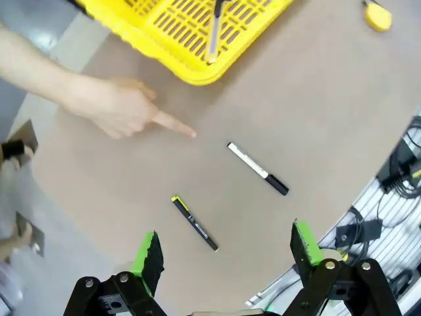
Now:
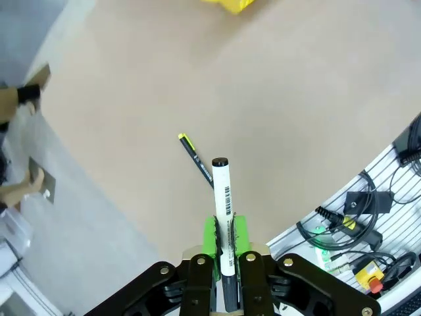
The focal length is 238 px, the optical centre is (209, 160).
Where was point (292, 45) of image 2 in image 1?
[272, 101]
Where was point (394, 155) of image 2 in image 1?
[377, 184]
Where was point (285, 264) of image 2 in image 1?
on the gripper
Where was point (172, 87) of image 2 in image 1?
[161, 151]
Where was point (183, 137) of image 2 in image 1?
[176, 200]
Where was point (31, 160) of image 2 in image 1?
[18, 215]
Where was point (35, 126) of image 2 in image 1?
[21, 180]
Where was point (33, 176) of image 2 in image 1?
[21, 230]
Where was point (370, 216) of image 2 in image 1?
[362, 244]
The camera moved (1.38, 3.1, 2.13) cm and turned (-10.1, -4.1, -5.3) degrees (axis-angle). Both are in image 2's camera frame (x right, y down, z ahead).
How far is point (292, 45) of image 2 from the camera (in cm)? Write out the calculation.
In image 1: (272, 101)
Lens distortion: too large to triangulate
Depth: about 34.2 cm
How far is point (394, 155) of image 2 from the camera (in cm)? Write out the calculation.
In image 1: (377, 184)
Lens distortion: too large to triangulate
Depth: about 47.9 cm
